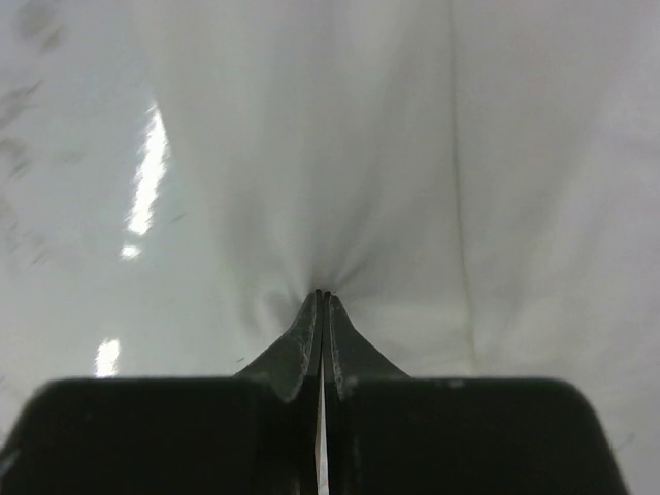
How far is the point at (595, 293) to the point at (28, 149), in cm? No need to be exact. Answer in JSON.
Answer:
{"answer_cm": 21}
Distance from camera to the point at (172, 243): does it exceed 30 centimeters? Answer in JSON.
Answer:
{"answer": false}
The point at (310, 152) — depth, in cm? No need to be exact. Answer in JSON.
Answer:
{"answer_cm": 13}
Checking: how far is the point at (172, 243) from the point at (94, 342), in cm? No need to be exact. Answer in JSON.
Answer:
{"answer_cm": 5}
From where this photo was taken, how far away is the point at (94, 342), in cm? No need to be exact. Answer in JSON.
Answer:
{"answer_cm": 16}
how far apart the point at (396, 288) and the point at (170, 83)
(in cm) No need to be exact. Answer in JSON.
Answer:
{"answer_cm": 10}
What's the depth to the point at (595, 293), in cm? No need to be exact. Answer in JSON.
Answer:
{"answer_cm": 16}
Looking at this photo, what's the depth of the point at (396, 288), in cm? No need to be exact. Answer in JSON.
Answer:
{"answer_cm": 15}
